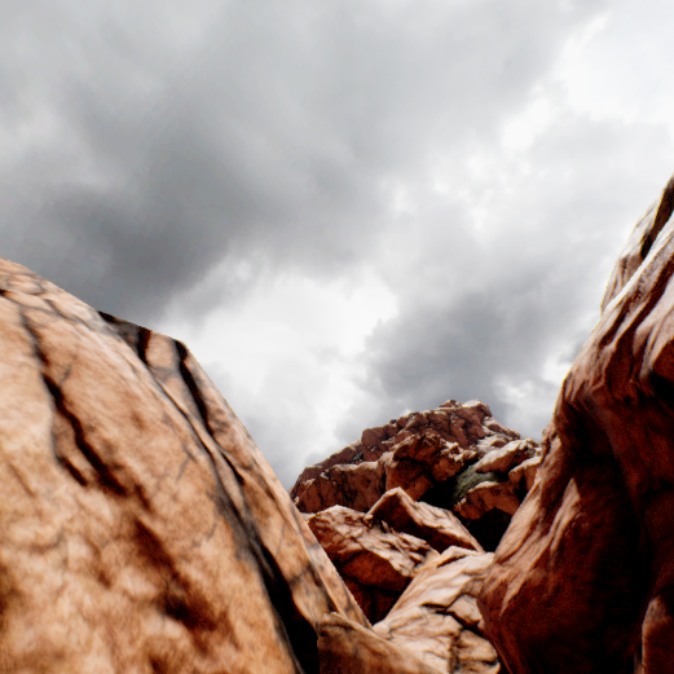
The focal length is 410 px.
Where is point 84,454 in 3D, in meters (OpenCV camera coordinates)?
(-4.11, 1.91, 6.55)

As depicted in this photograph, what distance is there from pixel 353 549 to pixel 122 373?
18.4m

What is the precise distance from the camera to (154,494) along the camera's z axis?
24.7ft

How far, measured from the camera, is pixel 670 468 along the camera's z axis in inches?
241

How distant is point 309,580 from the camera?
10766mm

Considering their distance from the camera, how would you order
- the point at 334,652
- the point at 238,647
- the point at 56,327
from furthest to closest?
the point at 334,652
the point at 56,327
the point at 238,647

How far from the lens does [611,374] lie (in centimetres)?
692

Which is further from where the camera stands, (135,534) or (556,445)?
(556,445)

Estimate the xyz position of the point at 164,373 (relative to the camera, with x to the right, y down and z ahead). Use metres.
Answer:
(-4.81, 1.00, 11.24)

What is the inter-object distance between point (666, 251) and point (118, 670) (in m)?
9.53

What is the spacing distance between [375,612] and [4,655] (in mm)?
20176

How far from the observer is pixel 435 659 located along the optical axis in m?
12.2

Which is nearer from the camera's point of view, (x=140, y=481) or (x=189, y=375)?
(x=140, y=481)

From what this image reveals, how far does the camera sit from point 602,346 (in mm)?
7423

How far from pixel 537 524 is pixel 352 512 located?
17.8 m

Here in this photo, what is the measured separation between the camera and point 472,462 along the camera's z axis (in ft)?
195

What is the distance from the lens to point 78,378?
745 centimetres

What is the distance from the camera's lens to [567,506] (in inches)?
351

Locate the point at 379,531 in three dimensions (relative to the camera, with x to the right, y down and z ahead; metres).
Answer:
(2.39, 11.39, 25.01)

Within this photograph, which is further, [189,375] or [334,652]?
[189,375]

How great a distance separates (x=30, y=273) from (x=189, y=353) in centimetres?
473

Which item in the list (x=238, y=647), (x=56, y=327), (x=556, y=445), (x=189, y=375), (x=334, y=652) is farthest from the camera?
(x=189, y=375)

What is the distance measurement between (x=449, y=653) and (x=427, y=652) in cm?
70
